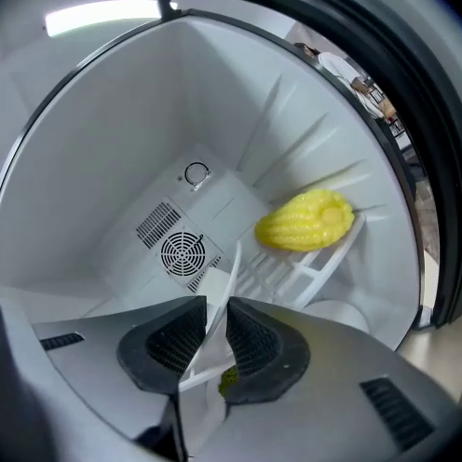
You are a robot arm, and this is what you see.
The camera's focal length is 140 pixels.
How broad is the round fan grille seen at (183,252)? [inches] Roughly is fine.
Best guess: 3 in.
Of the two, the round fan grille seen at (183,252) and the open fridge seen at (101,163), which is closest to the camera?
Pretty sure it's the open fridge.
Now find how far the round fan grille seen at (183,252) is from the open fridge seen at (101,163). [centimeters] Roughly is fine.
Around 18 cm, point to point.
